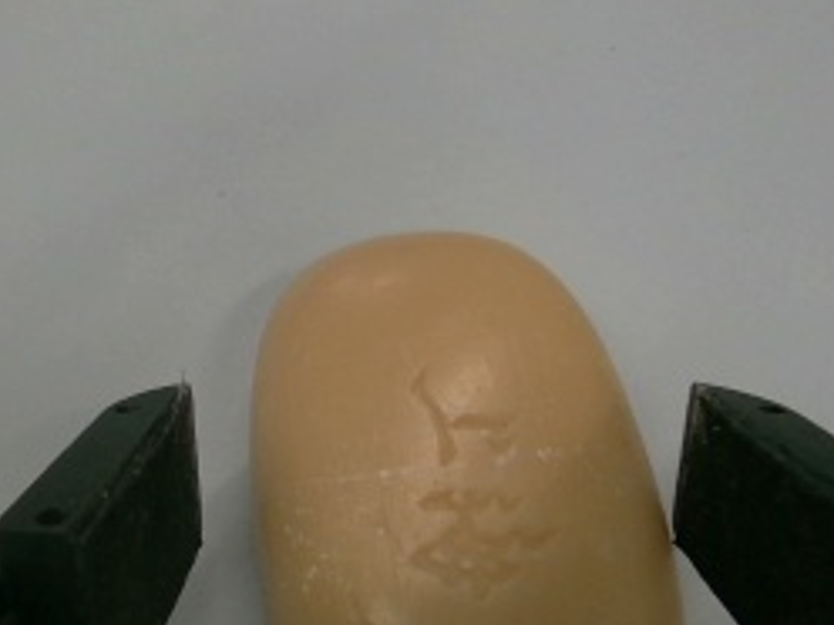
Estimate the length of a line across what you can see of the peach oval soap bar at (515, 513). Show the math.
Actual span: about 5.2 cm
Edge pixels: (260, 540), (658, 498)
Span in the image = sqrt((658 - 260)^2 + (540 - 498)^2) = 400 px
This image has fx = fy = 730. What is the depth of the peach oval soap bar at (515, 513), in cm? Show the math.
Depth = focal length * actual span / span in the image = 730 * 5.2 / 400 = 9.5 cm
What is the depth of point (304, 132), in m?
0.151
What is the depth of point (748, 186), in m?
0.148
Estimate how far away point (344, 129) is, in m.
0.152
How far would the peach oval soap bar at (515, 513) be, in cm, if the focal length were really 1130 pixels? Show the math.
Depth = focal length * actual span / span in the image = 1130 * 5.2 / 400 = 14.7 cm
